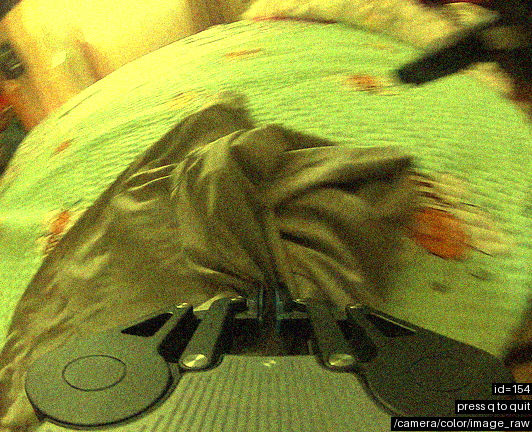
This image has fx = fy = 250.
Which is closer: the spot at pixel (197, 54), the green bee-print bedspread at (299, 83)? the green bee-print bedspread at (299, 83)
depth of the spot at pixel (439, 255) 18.1 centimeters
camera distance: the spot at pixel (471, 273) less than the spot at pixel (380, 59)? yes
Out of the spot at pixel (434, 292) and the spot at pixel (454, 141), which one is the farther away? the spot at pixel (454, 141)
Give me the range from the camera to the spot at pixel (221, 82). 45.9 centimeters
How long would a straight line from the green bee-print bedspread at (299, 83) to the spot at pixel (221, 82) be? 17.3 centimeters
